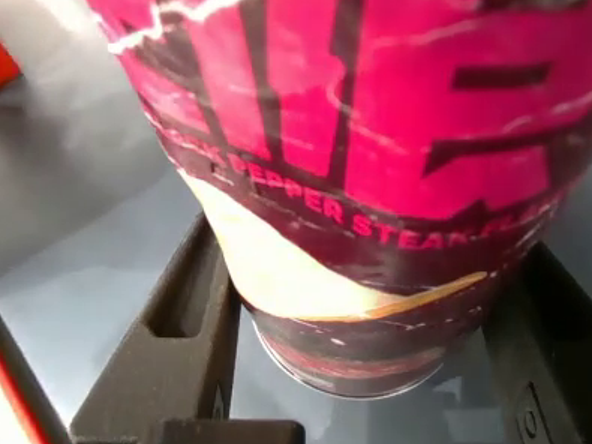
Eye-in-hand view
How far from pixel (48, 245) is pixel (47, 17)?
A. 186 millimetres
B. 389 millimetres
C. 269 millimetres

A

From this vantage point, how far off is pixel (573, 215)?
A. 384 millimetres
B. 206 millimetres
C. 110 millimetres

B

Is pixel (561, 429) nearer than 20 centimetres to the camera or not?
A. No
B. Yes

B

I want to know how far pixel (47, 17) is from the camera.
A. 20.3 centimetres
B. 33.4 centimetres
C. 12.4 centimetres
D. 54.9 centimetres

B

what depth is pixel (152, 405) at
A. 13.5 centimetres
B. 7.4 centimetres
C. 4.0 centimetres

B

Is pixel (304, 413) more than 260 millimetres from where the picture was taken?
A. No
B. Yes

A

